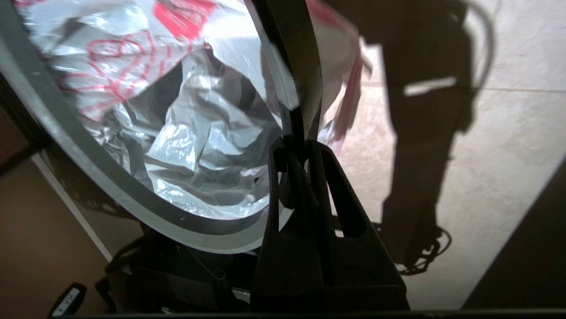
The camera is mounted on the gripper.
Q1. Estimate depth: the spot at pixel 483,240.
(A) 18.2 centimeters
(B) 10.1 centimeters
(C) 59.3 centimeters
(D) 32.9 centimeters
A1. C

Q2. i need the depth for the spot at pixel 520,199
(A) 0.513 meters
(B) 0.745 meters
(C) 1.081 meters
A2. A

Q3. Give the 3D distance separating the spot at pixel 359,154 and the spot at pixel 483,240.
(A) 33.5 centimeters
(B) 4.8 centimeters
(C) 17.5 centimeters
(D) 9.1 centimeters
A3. A

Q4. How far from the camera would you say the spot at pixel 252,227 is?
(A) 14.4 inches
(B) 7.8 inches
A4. B

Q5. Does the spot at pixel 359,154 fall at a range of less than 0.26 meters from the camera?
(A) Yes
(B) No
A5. B

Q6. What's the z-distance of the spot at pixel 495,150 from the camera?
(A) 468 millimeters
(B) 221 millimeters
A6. A

